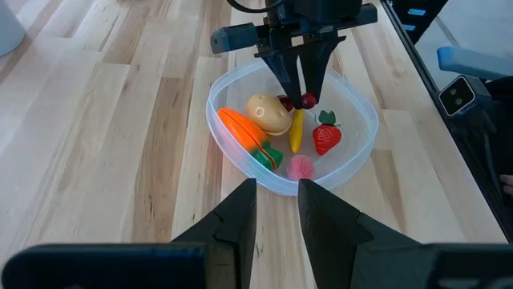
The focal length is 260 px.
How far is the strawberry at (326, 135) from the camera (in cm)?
33.1
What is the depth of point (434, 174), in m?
0.33
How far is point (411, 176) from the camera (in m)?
0.32
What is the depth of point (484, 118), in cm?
33.8
